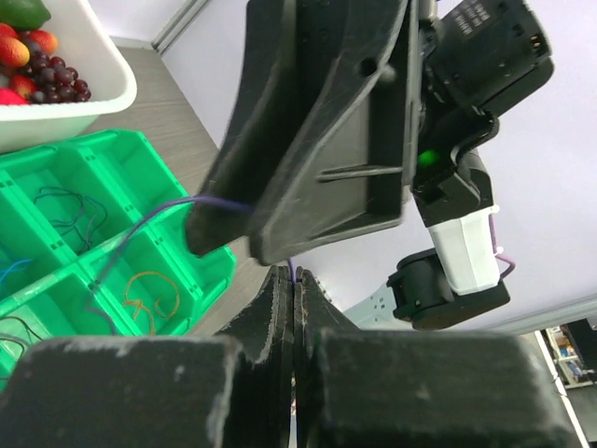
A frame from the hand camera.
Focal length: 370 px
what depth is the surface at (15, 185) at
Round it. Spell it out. Forty-three centimetres
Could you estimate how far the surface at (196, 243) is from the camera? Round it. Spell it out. Thirteen centimetres
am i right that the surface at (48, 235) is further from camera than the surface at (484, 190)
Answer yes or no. Yes
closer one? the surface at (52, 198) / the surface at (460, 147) The surface at (460, 147)
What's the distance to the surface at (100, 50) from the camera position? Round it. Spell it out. Fifty-seven centimetres
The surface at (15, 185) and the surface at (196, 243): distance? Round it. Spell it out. Forty-three centimetres
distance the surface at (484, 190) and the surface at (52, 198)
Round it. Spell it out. Fifty-six centimetres
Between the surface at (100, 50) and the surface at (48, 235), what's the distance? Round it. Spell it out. Thirty-two centimetres
